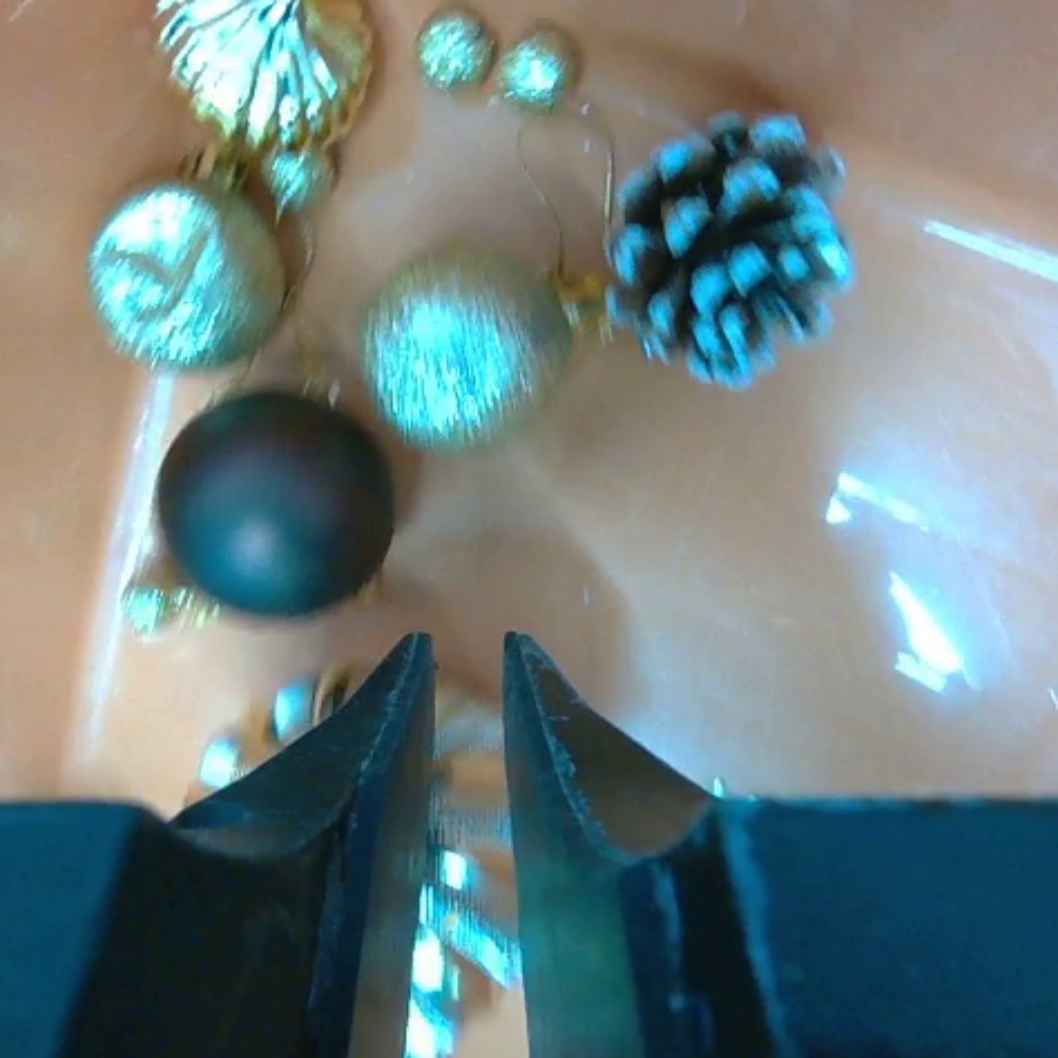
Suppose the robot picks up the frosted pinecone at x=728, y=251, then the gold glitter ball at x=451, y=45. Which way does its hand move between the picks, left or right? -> Left
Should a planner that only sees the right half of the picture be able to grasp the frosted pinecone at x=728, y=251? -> Yes
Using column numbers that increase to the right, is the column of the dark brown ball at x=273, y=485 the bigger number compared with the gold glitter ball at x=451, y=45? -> No
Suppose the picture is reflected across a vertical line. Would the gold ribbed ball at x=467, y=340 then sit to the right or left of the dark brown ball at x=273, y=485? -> Left
